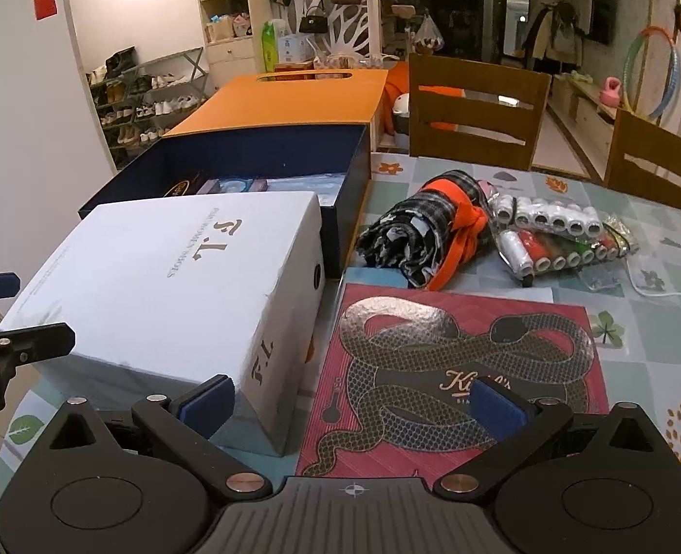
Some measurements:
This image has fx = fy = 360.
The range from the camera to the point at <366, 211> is 19.9 in.
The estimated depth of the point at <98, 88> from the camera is 88.4 in.
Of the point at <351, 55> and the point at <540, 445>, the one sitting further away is the point at <351, 55>.
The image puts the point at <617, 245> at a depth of 14.1 in.
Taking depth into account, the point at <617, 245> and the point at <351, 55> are 91.4 in apart.
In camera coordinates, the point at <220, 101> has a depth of 26.9 in.
